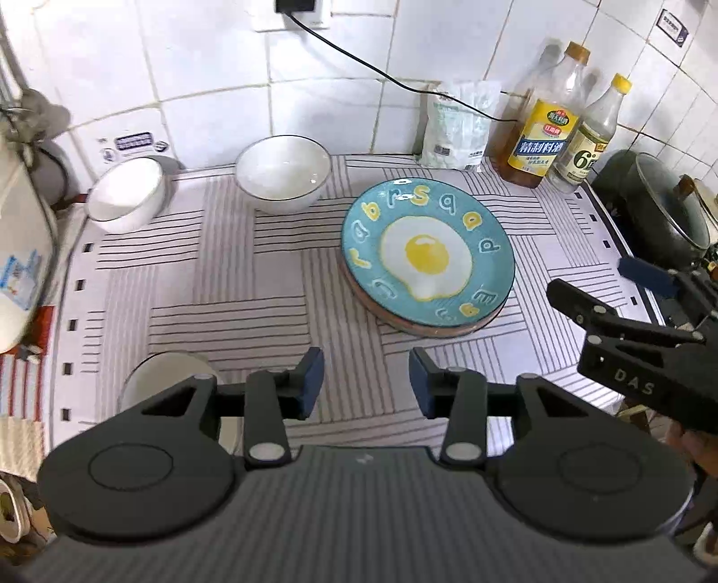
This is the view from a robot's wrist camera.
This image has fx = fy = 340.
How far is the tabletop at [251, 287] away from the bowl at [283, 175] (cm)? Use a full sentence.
The real-world distance between the tabletop at [251, 287] and the bowl at [283, 175] is approximately 16.7 centimetres.
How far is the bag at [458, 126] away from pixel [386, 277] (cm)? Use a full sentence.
The real-world distance between the bag at [458, 126] and pixel [386, 277] is approximately 23.9 centimetres.
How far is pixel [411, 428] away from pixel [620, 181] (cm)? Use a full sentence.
The real-world distance between pixel [411, 428] and pixel [620, 181] is approximately 63.4 centimetres.
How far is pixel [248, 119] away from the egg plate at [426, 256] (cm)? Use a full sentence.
The real-world distance between pixel [248, 119] and the egg plate at [426, 256] is approximately 29.6 centimetres.
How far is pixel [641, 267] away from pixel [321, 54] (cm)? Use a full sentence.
The real-world distance between pixel [641, 267] and pixel [321, 54] is approximately 39.7 centimetres.
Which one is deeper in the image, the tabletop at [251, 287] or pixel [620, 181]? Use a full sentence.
Looking at pixel [620, 181] and the tabletop at [251, 287], the one further back is pixel [620, 181].
